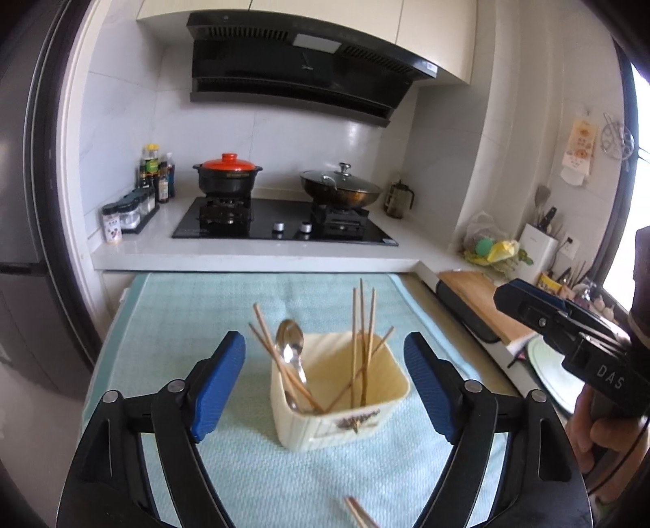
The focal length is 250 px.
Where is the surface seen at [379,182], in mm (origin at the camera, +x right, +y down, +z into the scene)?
(275, -421, 1159)

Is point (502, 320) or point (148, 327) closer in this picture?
point (148, 327)

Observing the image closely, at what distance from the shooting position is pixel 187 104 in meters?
0.748

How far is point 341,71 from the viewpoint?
2.312ft

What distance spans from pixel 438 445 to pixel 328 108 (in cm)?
109.5

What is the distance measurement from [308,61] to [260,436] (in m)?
1.034

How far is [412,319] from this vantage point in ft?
1.934

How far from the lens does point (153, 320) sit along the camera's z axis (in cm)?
41.7

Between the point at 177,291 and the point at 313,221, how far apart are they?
514 millimetres

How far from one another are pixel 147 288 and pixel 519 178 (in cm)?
124.6

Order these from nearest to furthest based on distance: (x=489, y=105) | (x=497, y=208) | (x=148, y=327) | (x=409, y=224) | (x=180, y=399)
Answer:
(x=180, y=399)
(x=148, y=327)
(x=489, y=105)
(x=497, y=208)
(x=409, y=224)

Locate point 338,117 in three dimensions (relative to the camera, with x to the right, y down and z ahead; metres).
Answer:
(0.068, -0.664, 0.954)

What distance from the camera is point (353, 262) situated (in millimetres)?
693

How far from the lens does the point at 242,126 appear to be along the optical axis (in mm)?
878

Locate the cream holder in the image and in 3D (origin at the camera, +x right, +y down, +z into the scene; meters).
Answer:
(345, 418), at (0.025, 0.162, 0.237)

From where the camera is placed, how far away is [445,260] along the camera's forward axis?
0.802 meters

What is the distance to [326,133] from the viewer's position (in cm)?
98.5

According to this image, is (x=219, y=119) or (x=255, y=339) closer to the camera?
(x=255, y=339)
